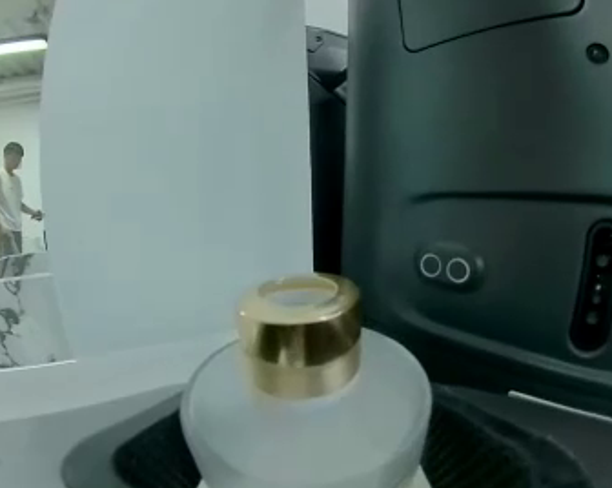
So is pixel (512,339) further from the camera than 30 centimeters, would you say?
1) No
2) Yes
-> 1) No
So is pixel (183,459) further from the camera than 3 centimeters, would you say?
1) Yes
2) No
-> 1) Yes
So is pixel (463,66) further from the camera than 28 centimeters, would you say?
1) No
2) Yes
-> 1) No
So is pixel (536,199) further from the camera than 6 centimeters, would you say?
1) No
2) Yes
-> 2) Yes
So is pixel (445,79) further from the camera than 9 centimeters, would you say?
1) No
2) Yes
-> 2) Yes
